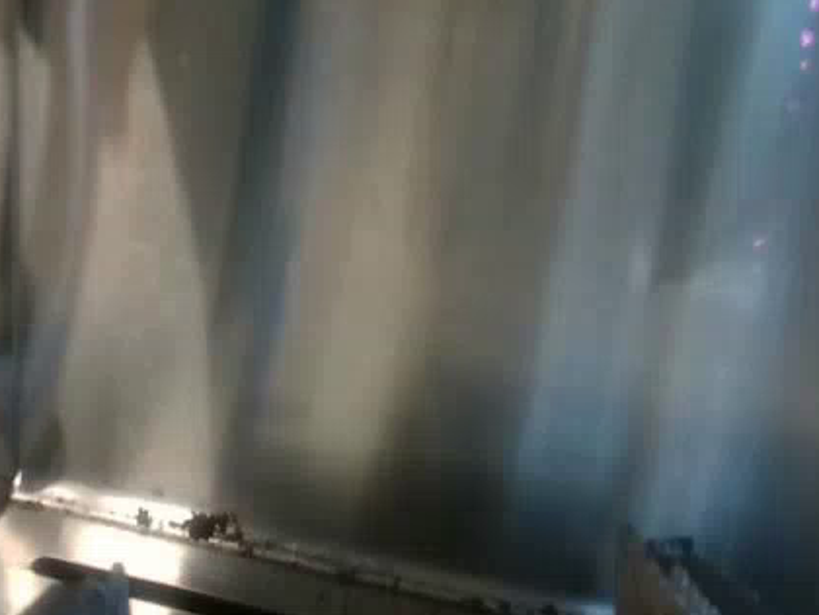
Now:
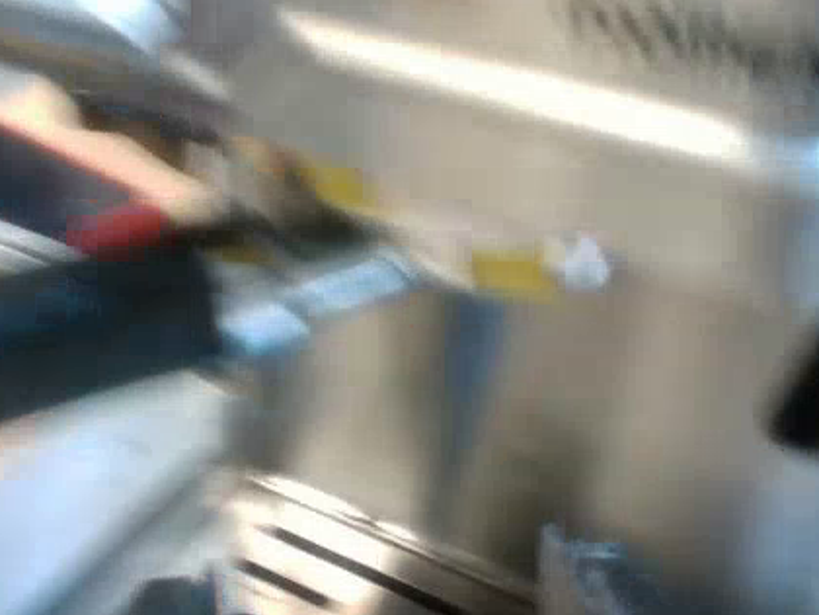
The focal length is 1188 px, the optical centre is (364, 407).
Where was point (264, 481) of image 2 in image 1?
[21, 491]
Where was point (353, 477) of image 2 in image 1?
[172, 464]
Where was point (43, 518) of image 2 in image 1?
out of view
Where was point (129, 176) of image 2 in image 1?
out of view
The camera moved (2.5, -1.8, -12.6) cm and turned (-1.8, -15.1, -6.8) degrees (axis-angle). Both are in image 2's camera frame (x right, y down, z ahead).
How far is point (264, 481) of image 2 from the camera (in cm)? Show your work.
Same point in image 1: (21, 491)
Lens distortion: small
Corrected for the turn = (21, 491) rotated by (1.8, 15.1, 6.8) degrees = (338, 430)
Disparity in x = 338 - 264 = 74 px
Pixels from centre = 338 - 364 = -26 px
Depth = (focal length · move right - pixels from centre · move ahead) / disparity = (1188 · 2.5 - (-26) · (-12.6)) / 74 = (2970 - 327.6) / 74 = 2642.4 / 74 = 35.7 cm
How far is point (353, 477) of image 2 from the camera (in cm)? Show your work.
Same point in image 1: (172, 464)
Lens distortion: small
Corrected for the turn = (172, 464) rotated by (1.8, 15.1, 6.8) degrees = (483, 422)
Disparity in x = 483 - 353 = 130 px
Pixels from centre = 483 - 364 = 119 px
Depth = (focal length · move right - pixels from centre · move ahead) / disparity = (1188 · 2.5 - 119 · (-12.6)) / 130 = (2970 - (-1499.4)) / 130 = 4469.4 / 130 = 34.4 cm
